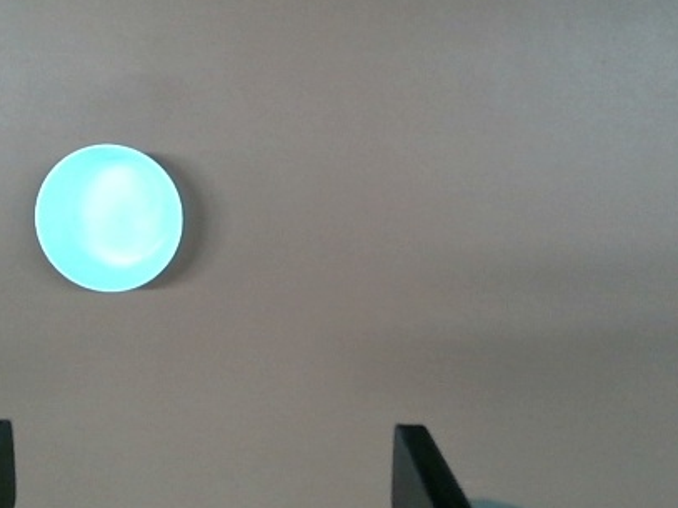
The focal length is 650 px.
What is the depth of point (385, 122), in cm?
54.8
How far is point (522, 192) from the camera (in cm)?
55.0
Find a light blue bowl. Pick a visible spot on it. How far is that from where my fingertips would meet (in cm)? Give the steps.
Where the fingertips would meet: pixel (209, 438), depth: about 16.4 cm
Light blue bowl: pixel (109, 205), depth: about 55.1 cm
Ahead = object depth - fingertip depth = 55.1 - 16.4 = 38.7 cm
Right of the fingertips: about -11.1 cm
Down from the fingertips: about -5.8 cm
Straight-line distance = sqrt(ahead^2 + right^2 + down^2) = sqrt(38.7^2 + (-11.1)^2 + (-5.8)^2) = 40.7 cm
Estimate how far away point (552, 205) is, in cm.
55.0
